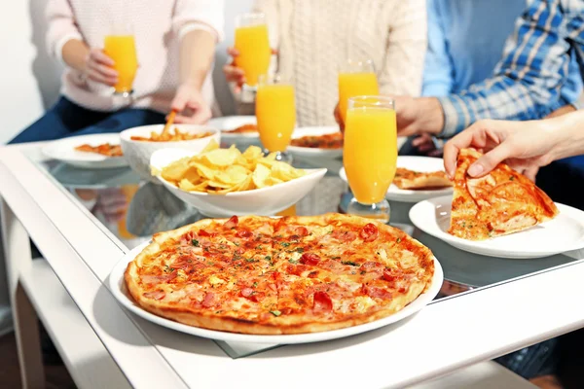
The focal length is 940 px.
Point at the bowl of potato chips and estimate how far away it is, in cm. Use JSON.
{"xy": [232, 180], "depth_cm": 127.1}
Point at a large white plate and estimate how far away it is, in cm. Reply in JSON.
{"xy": [264, 338], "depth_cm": 89.3}
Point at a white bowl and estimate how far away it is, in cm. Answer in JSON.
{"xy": [237, 199], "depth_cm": 126.6}
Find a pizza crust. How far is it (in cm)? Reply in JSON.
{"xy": [291, 319], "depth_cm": 90.7}
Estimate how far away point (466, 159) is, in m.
1.270
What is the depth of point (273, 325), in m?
0.898
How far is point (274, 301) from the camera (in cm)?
95.8
